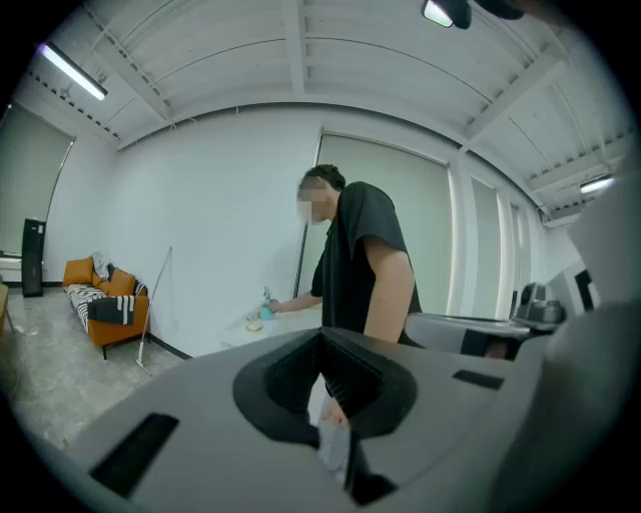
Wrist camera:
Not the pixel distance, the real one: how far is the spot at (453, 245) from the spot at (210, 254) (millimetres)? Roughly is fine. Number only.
2351

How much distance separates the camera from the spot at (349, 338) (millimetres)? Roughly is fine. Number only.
90

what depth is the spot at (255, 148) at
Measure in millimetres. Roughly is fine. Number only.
1151

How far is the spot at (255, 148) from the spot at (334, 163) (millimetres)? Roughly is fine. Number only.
752

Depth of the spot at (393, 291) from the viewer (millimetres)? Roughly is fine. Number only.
273

